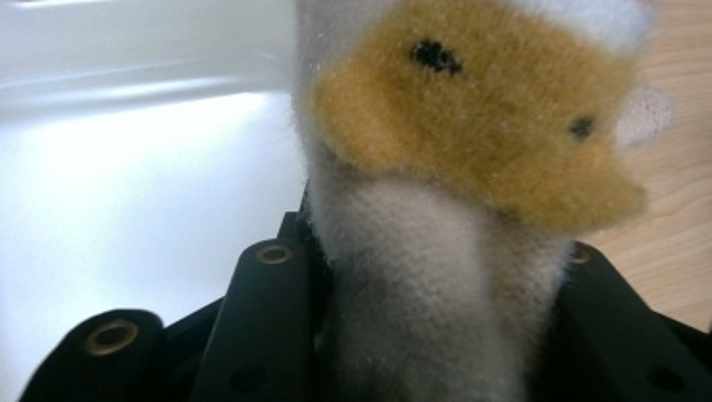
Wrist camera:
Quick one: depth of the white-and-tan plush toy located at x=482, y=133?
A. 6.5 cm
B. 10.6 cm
A
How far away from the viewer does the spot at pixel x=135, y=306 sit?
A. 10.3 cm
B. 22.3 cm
B
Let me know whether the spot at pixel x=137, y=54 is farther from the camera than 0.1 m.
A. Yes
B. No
A
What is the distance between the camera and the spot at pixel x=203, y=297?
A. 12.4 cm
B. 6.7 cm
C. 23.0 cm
C
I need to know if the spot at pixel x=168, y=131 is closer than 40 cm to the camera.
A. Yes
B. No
A
